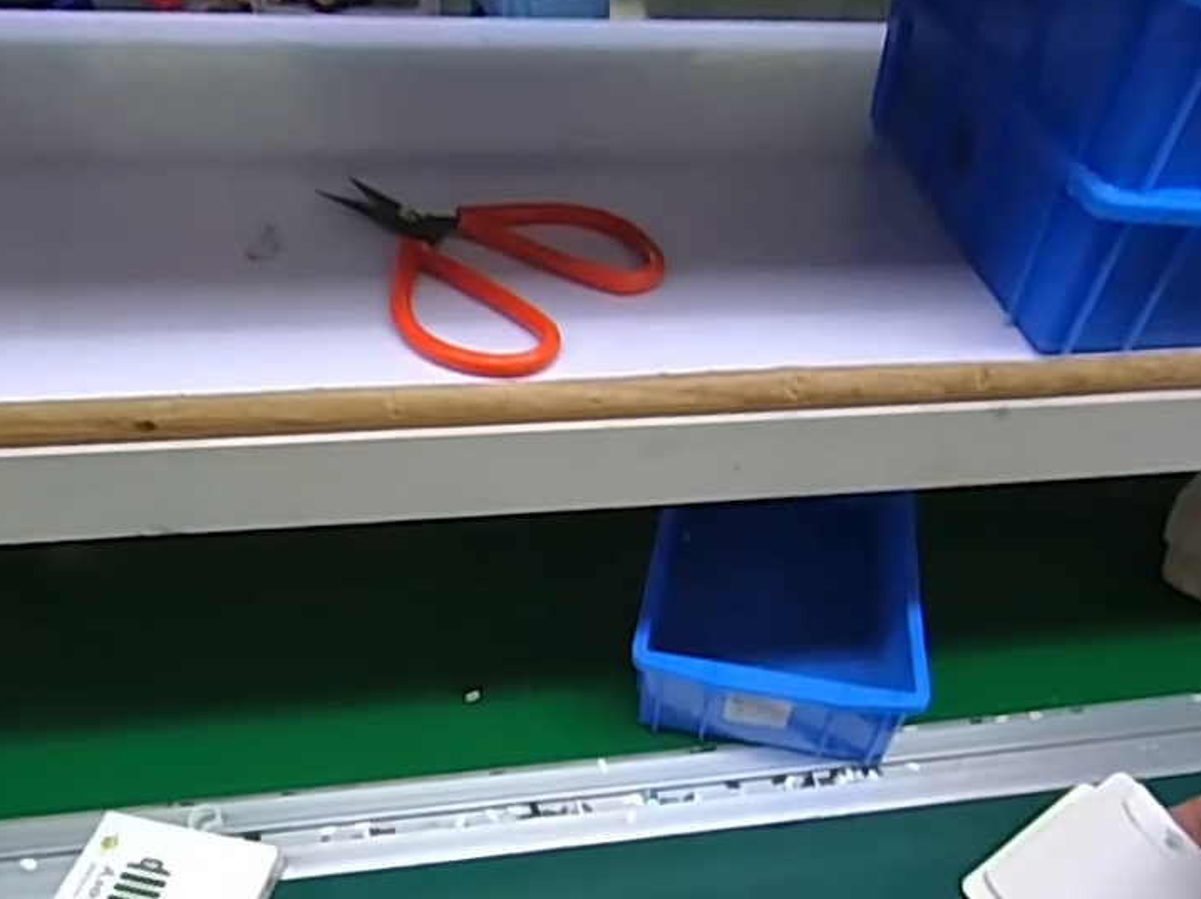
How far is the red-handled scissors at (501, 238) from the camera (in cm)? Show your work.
Opposite edges: (323, 197), (647, 234)
True size across the line of sight ≈ 11.6 cm
Apparent size = √((647 - 323)² + (234 - 197)²) = 326 px
Focal length ≈ 1000 px
Depth = focal length · true size / apparent size = 1000 · 11.6 / 326 = 35.6 cm
